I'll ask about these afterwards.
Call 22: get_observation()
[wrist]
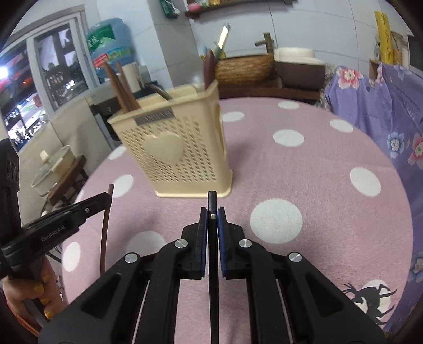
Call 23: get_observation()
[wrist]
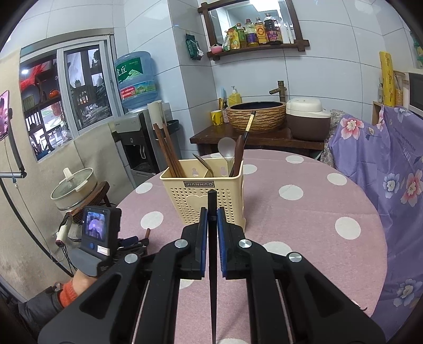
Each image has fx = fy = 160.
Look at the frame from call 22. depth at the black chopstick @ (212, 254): 108 mm
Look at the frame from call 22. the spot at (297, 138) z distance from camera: 313 mm
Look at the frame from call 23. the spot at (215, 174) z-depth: 325 mm
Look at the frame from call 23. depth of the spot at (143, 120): 879 mm
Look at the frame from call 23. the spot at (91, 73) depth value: 820 mm
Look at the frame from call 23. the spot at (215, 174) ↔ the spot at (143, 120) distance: 756 mm
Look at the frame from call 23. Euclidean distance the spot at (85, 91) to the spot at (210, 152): 1081 mm
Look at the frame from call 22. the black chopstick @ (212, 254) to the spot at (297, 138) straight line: 306 mm
